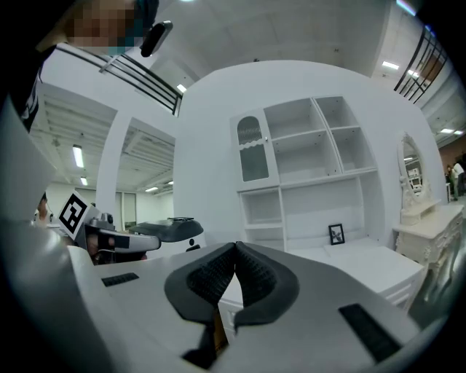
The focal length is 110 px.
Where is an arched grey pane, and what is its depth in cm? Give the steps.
Location: (249, 130)
Edges: (237, 132), (259, 127)
Size in pixels = sqrt((259 - 237)**2 + (132 - 127)**2) = 23 px
Physical size ~ 17.9 cm
Distance from the camera = focal length * physical size / size in pixels = 110 * 17.9 / 23 = 85.6 cm
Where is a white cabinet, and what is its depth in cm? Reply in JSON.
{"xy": [306, 168], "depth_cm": 84.8}
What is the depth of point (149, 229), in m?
0.672
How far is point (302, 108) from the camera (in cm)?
76.5
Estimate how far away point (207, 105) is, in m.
1.497
